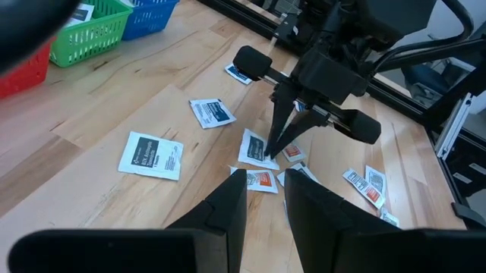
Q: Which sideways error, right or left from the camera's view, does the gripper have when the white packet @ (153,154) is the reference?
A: right
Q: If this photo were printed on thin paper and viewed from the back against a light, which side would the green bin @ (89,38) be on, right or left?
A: right
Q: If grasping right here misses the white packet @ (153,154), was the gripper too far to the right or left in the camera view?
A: right
